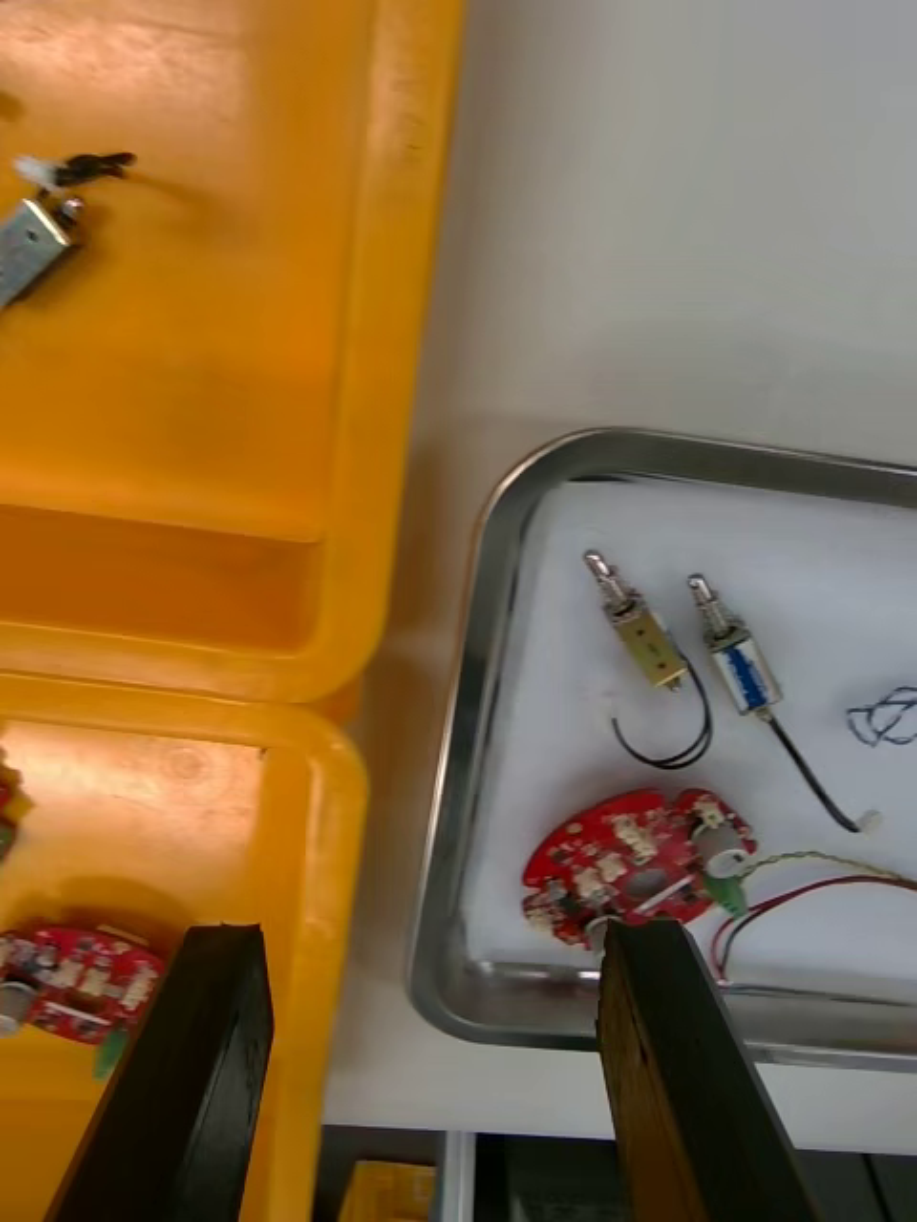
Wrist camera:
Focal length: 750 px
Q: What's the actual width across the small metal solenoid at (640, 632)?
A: approx. 1.3 cm
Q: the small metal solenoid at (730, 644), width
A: approx. 1.5 cm
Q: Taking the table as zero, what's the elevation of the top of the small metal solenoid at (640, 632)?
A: approx. 1.9 cm
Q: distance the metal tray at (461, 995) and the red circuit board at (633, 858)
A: approx. 9.7 cm
